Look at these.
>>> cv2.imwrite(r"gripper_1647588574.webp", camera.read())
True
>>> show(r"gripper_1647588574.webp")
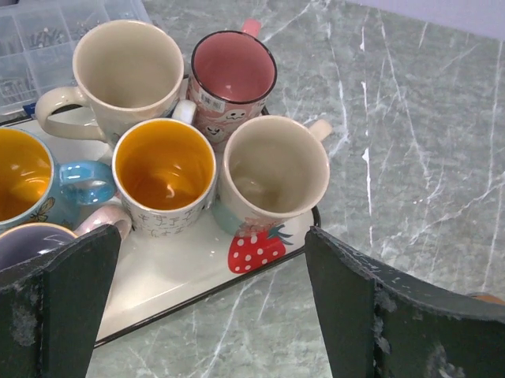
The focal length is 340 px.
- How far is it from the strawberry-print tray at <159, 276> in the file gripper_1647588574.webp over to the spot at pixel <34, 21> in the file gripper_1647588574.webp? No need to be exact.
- 34 centimeters.
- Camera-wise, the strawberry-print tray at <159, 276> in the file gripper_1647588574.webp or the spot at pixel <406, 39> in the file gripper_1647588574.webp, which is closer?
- The strawberry-print tray at <159, 276> in the file gripper_1647588574.webp.
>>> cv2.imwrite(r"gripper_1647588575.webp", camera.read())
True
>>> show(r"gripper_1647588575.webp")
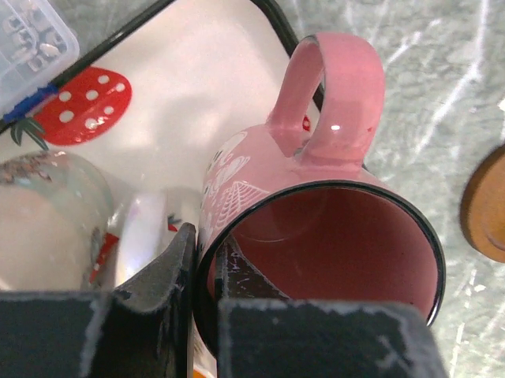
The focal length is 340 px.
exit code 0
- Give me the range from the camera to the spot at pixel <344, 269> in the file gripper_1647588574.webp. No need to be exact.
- 10 centimeters.
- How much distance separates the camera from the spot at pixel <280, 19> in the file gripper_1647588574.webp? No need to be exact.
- 53 centimeters.
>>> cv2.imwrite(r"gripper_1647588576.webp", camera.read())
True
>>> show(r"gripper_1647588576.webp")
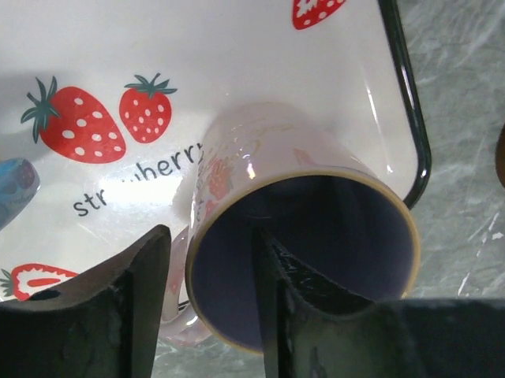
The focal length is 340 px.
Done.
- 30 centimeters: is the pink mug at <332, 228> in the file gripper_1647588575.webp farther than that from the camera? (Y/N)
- N.
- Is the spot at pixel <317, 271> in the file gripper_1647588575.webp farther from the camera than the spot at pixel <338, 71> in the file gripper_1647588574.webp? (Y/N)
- N.
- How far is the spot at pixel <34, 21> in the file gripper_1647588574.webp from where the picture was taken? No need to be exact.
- 38 centimeters.
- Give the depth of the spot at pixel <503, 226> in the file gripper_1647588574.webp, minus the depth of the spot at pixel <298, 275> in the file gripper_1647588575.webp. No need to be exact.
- 35 centimeters.
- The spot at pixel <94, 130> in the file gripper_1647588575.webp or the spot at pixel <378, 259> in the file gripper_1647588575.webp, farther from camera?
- The spot at pixel <94, 130> in the file gripper_1647588575.webp.
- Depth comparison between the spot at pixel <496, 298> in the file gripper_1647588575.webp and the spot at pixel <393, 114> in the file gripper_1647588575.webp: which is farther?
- The spot at pixel <496, 298> in the file gripper_1647588575.webp.
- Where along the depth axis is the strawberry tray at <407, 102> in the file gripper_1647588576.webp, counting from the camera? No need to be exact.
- 21 centimeters.
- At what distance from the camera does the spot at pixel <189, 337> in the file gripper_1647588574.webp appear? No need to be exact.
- 36 centimeters.
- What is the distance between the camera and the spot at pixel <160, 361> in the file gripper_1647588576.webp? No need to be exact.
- 31 centimeters.
